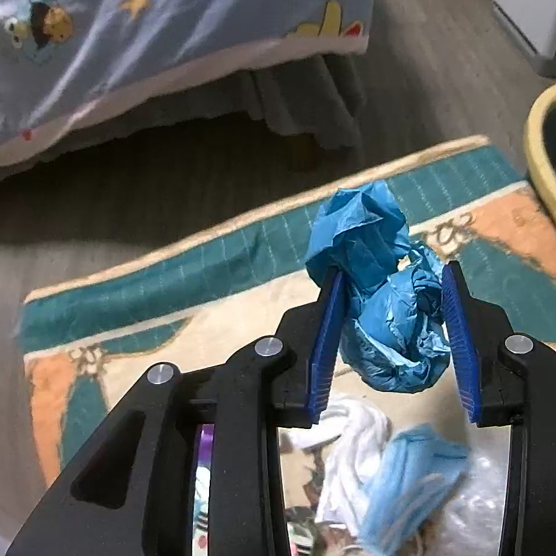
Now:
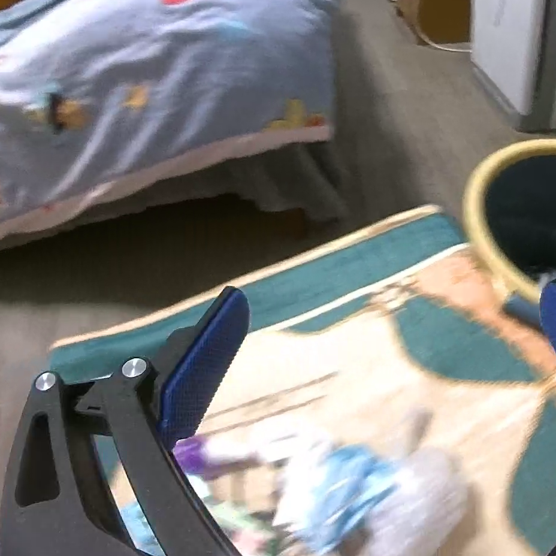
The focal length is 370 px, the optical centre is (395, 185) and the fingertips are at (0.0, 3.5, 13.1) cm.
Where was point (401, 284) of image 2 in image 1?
[456, 224]
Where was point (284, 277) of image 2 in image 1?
[315, 208]
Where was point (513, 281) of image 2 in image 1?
out of view
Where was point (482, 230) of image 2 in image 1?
[545, 168]
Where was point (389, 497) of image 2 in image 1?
[459, 492]
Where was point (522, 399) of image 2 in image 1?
out of view
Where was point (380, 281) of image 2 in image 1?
[432, 218]
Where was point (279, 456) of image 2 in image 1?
[321, 438]
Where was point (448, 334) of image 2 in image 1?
[514, 285]
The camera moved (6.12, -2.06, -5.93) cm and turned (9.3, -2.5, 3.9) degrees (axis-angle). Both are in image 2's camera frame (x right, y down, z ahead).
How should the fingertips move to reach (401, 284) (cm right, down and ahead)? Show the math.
Same point in image 1: (456, 224)
Lens distortion: small
Corrected for the turn = (456, 224) rotated by (-9.3, 2.5, -3.9) degrees = (480, 282)
Parallax in x = 480 - 401 = 79 px
Pixels from centre = 480 - 395 = 85 px
Depth = (focal length × move right - pixels from centre × move ahead) / parallax = (370 × 6.12 - 85 × (-5.93)) / 79 = (2264.4 - (-504.05)) / 79 = 2768.45 / 79 = 35.0 cm
Right of the camera ≈ 0.5 cm
Down from the camera ≈ 9.6 cm
Offset = (right, down, depth) - fingertips = (0.5, 9.6, 35.0) - (0.0, 3.5, 13.1) = (0.5, 6.1, 21.9) cm
Between the fingers? no
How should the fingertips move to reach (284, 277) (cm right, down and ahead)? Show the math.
Same point in image 1: (315, 208)
Lens distortion: too large to triangulate
Depth ≈ 35.2 cm
Right of the camera ≈ -11.2 cm
Down from the camera ≈ 9.2 cm
Offset = (right, down, depth) - fingertips = (-11.2, 9.2, 35.2) - (0.0, 3.5, 13.1) = (-11.2, 5.7, 22.1) cm
Between the fingers? no
